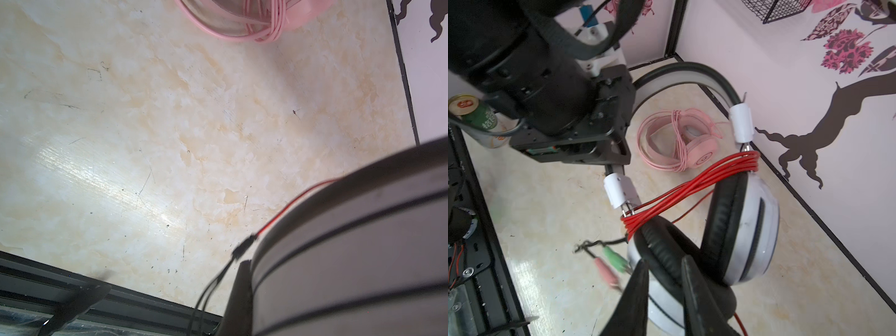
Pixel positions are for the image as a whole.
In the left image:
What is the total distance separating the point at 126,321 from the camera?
0.415 meters

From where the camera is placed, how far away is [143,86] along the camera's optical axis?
0.286m

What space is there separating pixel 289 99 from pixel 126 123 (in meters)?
0.266

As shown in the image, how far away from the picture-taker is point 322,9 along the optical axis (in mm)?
231

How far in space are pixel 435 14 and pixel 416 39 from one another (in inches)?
2.35

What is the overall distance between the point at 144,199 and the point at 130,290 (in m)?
0.160

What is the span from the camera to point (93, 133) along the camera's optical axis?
0.289 m

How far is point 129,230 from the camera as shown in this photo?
0.354 m

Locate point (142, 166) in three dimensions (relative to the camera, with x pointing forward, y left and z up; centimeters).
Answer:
(32.4, 11.3, 0.3)

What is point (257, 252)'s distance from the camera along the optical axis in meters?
0.075

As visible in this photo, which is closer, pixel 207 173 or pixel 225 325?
pixel 225 325

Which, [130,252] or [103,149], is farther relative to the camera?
[130,252]

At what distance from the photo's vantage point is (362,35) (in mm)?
366

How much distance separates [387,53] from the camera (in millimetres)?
406

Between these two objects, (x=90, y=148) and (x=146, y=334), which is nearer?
(x=90, y=148)

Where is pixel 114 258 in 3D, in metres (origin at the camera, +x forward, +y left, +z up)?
(0.363, 0.165, -0.131)

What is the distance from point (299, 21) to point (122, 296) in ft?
1.575
